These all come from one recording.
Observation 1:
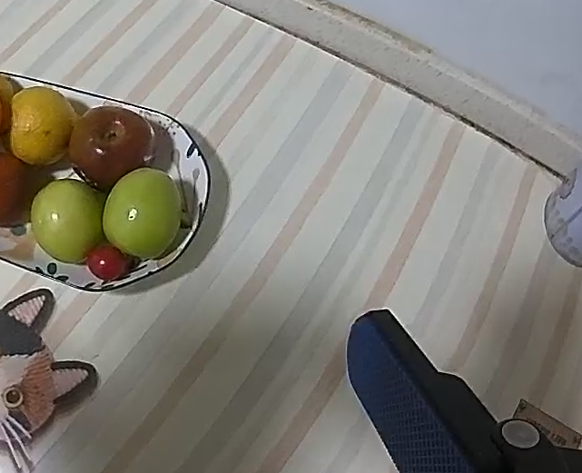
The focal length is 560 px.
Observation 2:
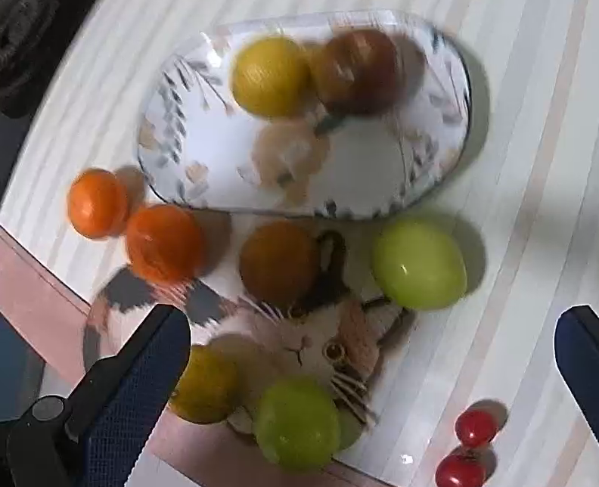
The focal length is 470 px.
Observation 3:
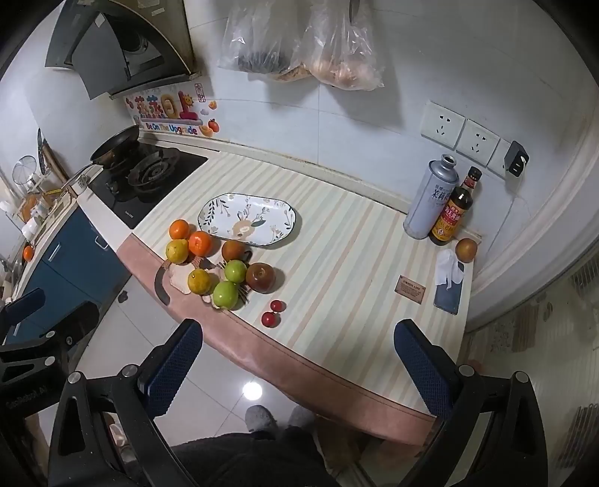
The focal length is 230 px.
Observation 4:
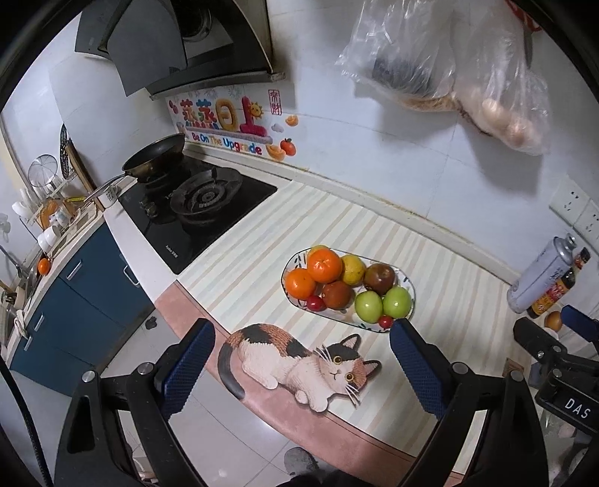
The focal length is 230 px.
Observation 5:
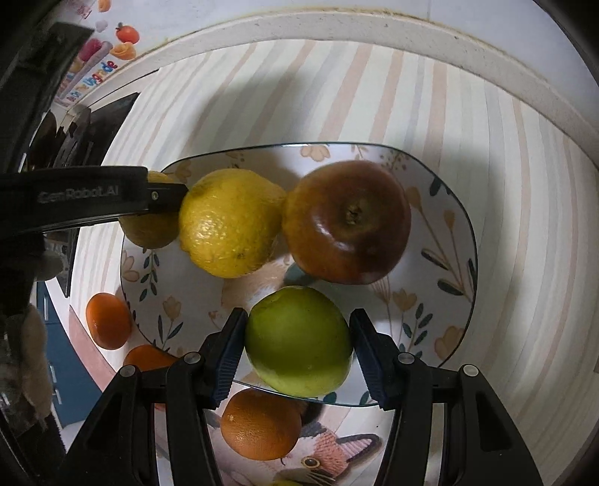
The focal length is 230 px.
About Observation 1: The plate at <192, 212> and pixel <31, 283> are 135 mm apart.
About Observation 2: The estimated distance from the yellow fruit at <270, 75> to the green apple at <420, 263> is 163 mm.
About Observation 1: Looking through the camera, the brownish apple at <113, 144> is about 380 mm away.
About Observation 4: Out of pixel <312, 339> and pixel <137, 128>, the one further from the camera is pixel <137, 128>.
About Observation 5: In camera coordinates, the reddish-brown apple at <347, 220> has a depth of 92 mm.
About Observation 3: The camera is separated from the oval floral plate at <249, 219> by 625 mm.
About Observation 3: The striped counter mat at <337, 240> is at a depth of 589 mm.
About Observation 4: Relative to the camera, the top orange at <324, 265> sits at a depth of 408 mm.
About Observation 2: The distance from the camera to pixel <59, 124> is 489 mm.
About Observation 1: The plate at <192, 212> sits 409 mm from the camera.
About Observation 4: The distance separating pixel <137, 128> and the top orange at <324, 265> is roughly 1167 mm.
